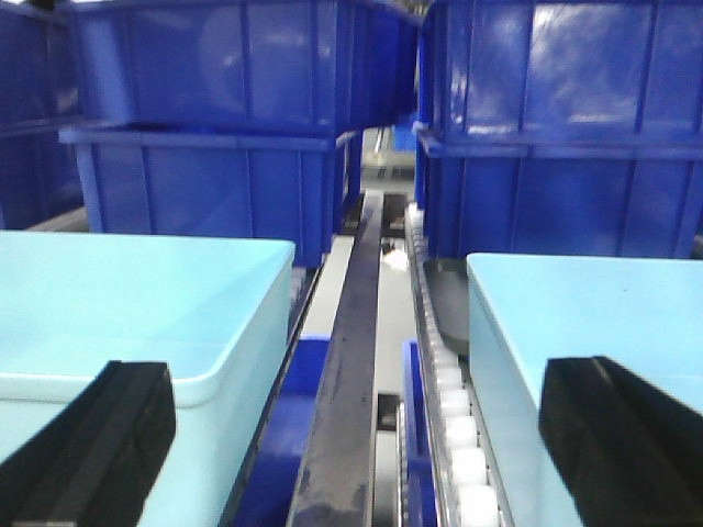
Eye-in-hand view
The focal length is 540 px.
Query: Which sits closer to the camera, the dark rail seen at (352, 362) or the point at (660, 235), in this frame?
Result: the dark rail seen at (352, 362)
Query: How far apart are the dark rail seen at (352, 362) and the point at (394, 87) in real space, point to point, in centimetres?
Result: 71.0 cm
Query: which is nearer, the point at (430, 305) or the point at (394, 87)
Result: the point at (430, 305)
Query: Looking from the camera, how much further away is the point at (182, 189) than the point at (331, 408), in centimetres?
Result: 27.4 cm
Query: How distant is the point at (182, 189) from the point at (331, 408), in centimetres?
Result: 38.2 cm
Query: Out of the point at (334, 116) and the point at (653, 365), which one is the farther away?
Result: the point at (334, 116)
